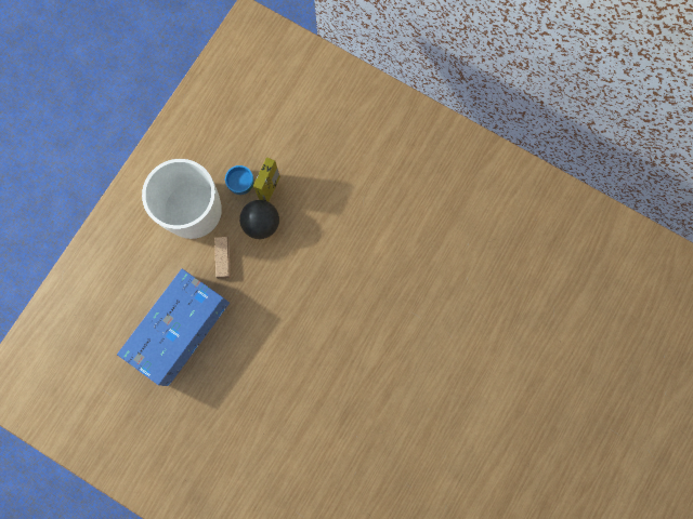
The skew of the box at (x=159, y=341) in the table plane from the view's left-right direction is 55°.
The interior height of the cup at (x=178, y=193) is 8 cm.
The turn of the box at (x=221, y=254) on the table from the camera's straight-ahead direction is 4°.
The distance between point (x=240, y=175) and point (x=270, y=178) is 8 cm.
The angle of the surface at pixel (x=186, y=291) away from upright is 90°.
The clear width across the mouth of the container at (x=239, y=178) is 4 cm.
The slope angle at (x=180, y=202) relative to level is 0°.
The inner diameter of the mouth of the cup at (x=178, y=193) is 9 cm.
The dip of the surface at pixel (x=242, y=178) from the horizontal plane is 0°.
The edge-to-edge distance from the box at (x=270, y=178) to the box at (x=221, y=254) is 7 cm.
